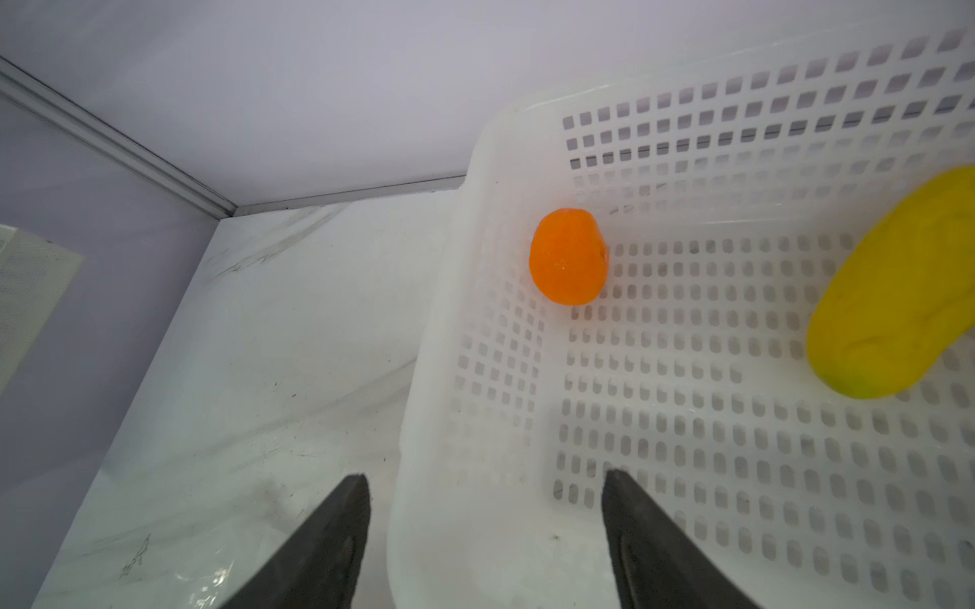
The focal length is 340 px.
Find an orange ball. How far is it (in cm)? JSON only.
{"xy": [570, 252], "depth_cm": 21.1}
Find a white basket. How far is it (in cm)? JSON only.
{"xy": [739, 161], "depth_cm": 20.1}
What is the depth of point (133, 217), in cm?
51.7
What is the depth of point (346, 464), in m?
0.298
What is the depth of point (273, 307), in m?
0.426
